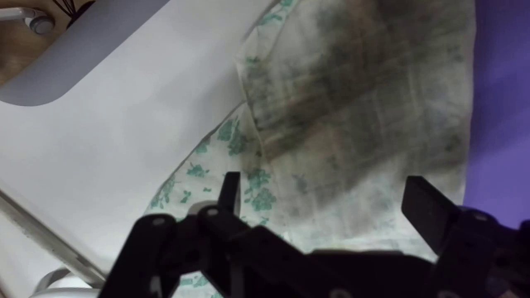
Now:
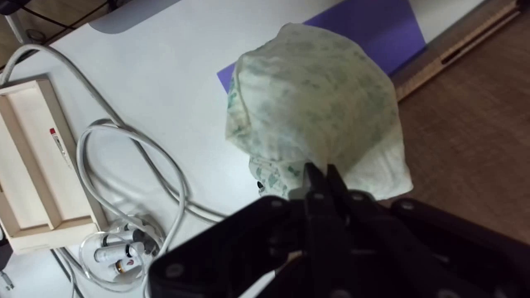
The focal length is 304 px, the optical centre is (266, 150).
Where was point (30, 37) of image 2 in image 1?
out of view
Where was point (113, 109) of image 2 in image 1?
[76, 249]
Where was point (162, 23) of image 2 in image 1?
[141, 61]
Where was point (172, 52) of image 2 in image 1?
[171, 118]
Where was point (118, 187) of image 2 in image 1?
out of view
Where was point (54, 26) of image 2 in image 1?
hidden
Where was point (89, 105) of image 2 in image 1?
[30, 249]
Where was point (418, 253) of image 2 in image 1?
on the gripper
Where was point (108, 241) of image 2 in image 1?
out of view
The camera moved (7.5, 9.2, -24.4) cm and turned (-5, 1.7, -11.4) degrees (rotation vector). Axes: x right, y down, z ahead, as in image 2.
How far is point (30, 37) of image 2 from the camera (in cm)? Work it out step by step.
Match in image 1: out of view, so can't triangulate
Depth ≈ 119.6 cm
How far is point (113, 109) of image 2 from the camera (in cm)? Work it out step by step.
Match in image 1: (76, 249)
Lens distortion: small
Without the rotation = (76, 249) rotated by (5, -1.7, 11.4) degrees = (54, 182)
Disparity in y = 182 - 109 = 73 px
Pixels from centre = 182 - 150 = 32 px
Depth = (focal length · move down - pixels from centre · move ahead) / disparity = (304 · 9.2 - 32 · (-24.4)) / 73 = (2796.8 - (-780.8)) / 73 = 3577.6 / 73 = 49.0 cm
